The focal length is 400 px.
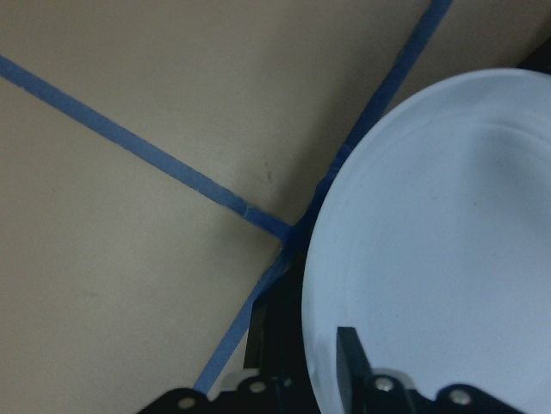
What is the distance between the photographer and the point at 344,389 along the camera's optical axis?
117 millimetres

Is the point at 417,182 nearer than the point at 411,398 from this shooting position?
No

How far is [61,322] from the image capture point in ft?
0.773

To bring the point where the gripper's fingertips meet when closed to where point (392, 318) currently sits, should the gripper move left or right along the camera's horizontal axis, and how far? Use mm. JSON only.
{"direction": "right", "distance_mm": 44}

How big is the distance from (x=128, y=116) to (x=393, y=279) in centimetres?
16.3

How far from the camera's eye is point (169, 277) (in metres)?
0.232

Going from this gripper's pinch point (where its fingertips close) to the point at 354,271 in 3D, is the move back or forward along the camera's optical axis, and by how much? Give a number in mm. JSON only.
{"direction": "forward", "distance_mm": 28}

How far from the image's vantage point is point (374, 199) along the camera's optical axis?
0.184 m

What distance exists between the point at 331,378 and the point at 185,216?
0.436 feet

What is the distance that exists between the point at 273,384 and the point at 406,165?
11.6cm

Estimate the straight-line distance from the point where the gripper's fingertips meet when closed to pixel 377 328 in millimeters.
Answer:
51

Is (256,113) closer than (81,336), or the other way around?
(256,113)

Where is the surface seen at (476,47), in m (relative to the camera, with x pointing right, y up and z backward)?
(0.106, 0.086, -0.214)

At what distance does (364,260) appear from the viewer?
19.0cm

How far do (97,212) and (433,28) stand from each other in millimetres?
209

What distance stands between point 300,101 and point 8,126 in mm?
159

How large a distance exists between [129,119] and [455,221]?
17.8cm

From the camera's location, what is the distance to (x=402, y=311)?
0.645 feet

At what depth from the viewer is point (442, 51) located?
0.700 feet

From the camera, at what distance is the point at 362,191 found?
7.05 inches

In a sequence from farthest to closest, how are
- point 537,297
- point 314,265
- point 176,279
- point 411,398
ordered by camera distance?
1. point 176,279
2. point 537,297
3. point 314,265
4. point 411,398

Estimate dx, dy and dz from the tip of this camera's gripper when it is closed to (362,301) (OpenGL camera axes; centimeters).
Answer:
(2.8, 1.3, -3.2)

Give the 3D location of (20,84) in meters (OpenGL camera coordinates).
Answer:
(-0.139, 0.066, -0.213)

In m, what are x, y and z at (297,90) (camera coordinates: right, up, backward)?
(0.010, 0.062, -0.215)

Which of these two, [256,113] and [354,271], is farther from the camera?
[256,113]

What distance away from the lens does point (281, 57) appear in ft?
0.695

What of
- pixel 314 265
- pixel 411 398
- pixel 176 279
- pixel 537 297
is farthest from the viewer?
pixel 176 279
